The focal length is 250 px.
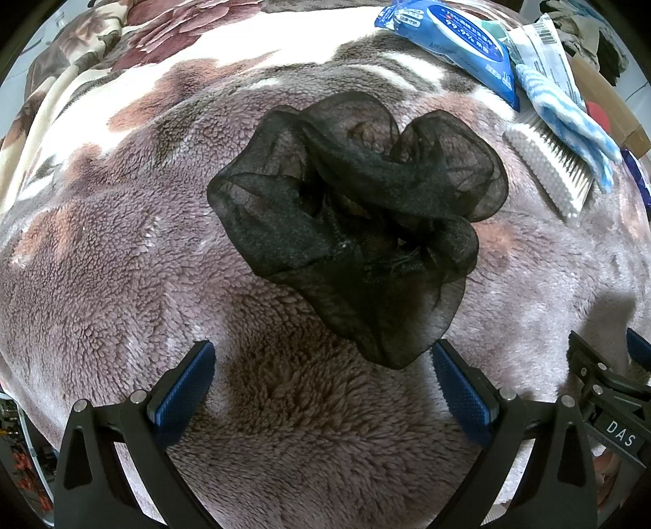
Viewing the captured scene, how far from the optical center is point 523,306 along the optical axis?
8.0 centimetres

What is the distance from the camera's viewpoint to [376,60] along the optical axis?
12.1cm

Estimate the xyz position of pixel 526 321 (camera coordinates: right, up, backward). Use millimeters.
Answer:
(84, -21, -78)

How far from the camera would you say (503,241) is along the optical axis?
3.55 inches

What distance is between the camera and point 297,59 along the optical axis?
0.125m

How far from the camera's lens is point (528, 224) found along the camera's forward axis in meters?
0.094

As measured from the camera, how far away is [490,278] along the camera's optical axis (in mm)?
84

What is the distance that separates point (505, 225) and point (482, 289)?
0.039 metres

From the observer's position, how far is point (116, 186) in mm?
113

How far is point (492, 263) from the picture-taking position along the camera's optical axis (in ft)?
0.284

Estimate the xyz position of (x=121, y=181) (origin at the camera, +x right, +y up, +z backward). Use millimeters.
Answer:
(-131, 58, -114)

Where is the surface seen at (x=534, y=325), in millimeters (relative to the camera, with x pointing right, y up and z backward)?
(89, -23, -77)

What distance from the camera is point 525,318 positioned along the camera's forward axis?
78 millimetres
